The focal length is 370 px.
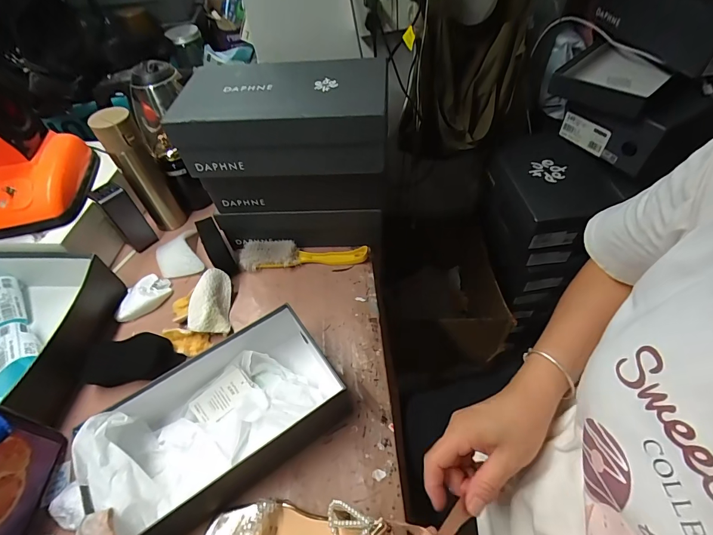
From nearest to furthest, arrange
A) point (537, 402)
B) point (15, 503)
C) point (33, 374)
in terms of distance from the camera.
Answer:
point (537, 402) → point (15, 503) → point (33, 374)

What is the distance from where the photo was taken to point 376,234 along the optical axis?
26.81 inches

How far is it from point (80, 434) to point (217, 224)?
375mm

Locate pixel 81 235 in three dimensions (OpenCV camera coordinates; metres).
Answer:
(-0.496, -0.058, 0.664)

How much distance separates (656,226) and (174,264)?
27.12 inches

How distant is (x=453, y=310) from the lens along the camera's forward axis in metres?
1.249

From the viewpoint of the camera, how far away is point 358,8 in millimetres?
676

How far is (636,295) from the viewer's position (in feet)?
0.879

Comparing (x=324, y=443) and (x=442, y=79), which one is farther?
(x=442, y=79)

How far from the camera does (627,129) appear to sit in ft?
2.106

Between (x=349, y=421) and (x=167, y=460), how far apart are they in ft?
0.795

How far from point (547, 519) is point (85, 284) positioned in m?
0.691

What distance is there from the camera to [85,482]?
403 mm

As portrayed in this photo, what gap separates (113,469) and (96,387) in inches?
7.07

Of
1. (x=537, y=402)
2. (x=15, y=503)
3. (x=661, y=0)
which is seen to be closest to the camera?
(x=537, y=402)

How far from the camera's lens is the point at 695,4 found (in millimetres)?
625

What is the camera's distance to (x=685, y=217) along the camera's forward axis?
0.243 meters

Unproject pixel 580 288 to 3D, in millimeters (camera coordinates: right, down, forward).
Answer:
(235, 21, 385)

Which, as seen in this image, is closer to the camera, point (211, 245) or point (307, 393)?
point (307, 393)

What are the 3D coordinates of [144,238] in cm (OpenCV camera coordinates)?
(-41.6, -5.7, 72.1)

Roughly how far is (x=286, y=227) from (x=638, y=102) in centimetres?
62.3

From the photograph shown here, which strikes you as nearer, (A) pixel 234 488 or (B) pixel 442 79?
(A) pixel 234 488

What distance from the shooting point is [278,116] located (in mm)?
473
